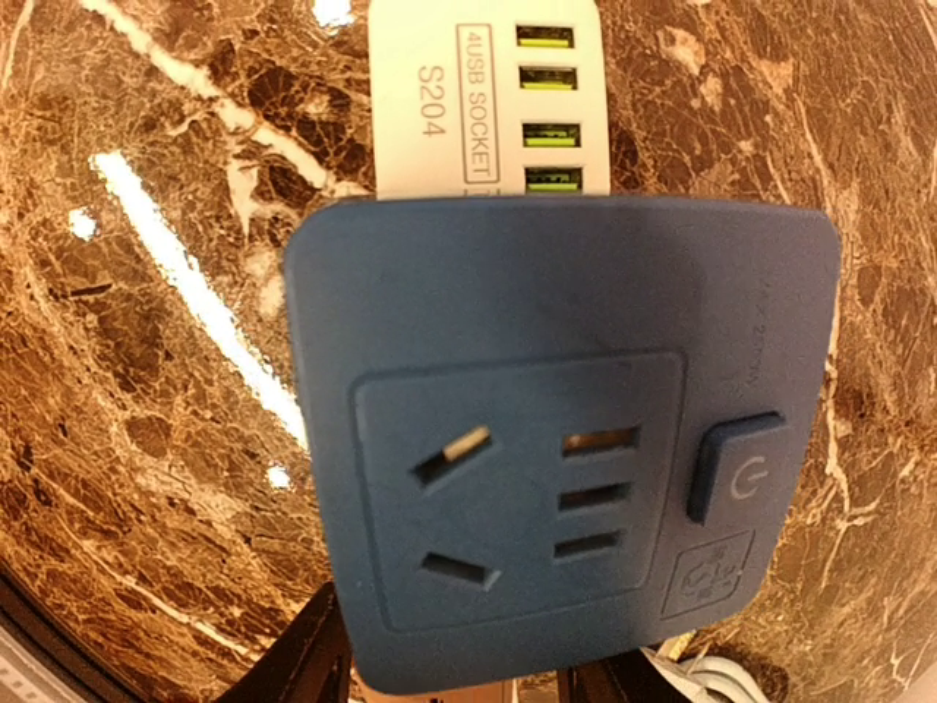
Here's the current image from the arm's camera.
**Question:** If the arm drove the camera straight at either of the white USB socket strip seen at column 483, row 95 or the blue socket adapter seen at column 564, row 440 at the same speed, which would leave more time to stop before impact?
**Answer:** The white USB socket strip.

**Question:** If the white USB socket strip seen at column 483, row 95 and the blue socket adapter seen at column 564, row 440 were lined up directly in front of the lens without changing how far each is from it, which would stay fully visible, the white USB socket strip seen at column 483, row 95 or the blue socket adapter seen at column 564, row 440?
**Answer:** The blue socket adapter.

